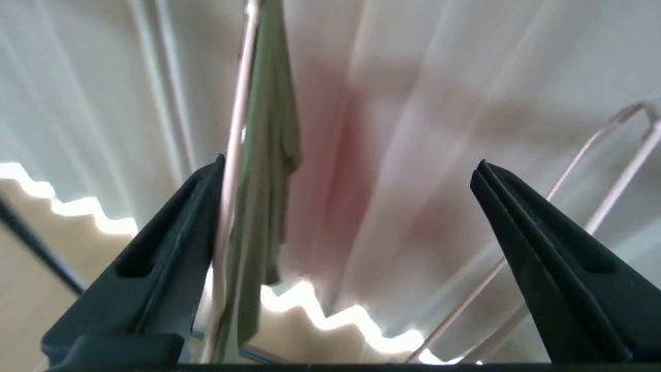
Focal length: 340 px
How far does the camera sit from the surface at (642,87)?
37.7 centimeters
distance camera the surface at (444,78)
42.5 centimeters
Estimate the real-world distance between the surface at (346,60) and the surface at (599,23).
27.3 centimeters
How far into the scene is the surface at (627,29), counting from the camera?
34.0 centimeters
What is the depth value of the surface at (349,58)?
43.9 centimeters
